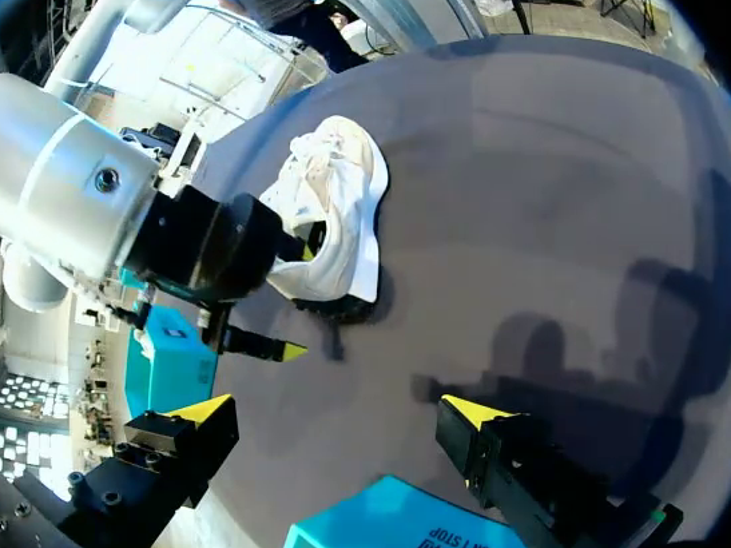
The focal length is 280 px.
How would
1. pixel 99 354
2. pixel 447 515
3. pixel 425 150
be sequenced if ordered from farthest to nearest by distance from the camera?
pixel 99 354, pixel 425 150, pixel 447 515

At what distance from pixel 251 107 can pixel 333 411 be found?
312.7 cm

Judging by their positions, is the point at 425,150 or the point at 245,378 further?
the point at 245,378

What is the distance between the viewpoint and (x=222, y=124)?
2.822 m

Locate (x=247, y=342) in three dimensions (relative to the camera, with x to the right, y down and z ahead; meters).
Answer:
(-0.099, 0.058, 0.219)

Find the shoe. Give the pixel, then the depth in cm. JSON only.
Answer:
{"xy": [334, 219], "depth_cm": 28.2}

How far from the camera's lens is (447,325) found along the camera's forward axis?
268 millimetres

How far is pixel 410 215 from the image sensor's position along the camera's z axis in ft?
1.062

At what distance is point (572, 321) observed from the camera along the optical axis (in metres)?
0.199

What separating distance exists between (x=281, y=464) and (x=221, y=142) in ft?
3.317

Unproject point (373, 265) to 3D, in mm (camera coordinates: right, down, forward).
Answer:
(9, -10, 320)

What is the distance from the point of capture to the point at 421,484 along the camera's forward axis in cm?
22.8

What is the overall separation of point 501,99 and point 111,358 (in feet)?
28.334

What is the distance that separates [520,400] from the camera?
0.680 ft

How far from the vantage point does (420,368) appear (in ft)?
0.890

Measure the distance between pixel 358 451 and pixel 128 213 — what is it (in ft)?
1.043

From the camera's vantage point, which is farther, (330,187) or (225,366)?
(225,366)

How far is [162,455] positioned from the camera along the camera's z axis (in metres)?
0.049
